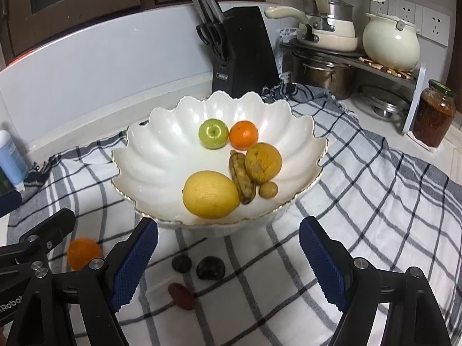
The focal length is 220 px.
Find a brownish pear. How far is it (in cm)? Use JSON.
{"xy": [263, 162], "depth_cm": 25.3}
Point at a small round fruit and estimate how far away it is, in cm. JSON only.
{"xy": [269, 190], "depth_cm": 25.6}
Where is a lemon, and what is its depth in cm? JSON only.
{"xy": [211, 194], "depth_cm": 22.2}
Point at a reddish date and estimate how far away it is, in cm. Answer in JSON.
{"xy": [183, 295], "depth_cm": 17.0}
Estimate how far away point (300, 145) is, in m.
0.306
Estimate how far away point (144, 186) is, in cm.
27.6
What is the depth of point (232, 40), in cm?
39.0
